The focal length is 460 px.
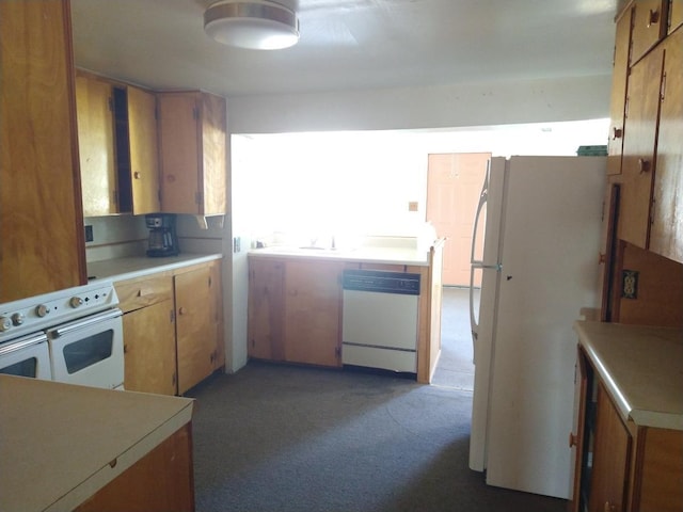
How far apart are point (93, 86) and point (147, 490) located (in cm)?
257

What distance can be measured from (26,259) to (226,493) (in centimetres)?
165

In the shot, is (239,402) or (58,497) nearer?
(58,497)

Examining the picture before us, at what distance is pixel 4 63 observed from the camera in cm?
93

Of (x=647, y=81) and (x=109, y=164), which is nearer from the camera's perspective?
(x=647, y=81)

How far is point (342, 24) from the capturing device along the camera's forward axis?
194 centimetres

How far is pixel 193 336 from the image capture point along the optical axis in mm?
3324

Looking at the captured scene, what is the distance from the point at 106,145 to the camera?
9.55 feet

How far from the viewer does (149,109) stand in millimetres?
3242

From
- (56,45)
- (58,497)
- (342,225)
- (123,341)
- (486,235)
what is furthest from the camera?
(342,225)

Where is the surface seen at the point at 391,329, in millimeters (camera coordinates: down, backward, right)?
(571, -3584, 387)

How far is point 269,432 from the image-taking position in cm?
278

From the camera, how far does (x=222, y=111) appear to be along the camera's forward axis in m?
3.53

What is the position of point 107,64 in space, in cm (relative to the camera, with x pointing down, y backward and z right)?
(-110, -263, -134)

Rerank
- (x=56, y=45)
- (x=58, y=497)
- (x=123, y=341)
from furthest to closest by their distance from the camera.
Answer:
(x=123, y=341)
(x=56, y=45)
(x=58, y=497)

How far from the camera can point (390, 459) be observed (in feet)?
8.28

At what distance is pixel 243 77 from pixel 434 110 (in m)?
1.27

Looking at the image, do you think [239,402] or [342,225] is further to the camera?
[342,225]

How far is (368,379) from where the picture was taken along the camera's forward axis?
3609 mm

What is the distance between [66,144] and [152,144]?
7.77 ft

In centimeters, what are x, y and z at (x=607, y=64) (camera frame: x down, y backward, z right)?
(-105, -251, 146)

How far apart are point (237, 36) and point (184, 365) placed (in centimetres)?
224

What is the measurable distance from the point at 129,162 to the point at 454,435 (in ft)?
8.92
